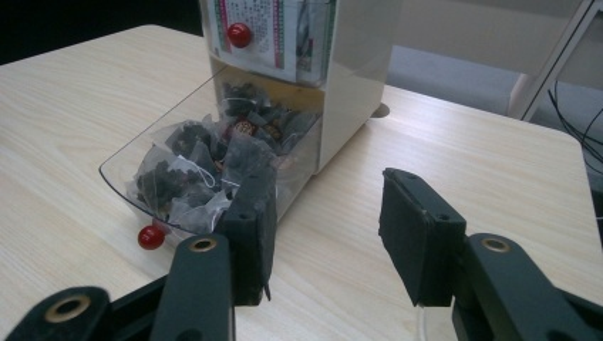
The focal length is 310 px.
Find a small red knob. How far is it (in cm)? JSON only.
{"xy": [151, 236], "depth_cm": 21.3}
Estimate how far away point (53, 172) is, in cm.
30.9
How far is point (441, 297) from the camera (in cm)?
7.6
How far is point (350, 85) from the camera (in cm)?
27.0
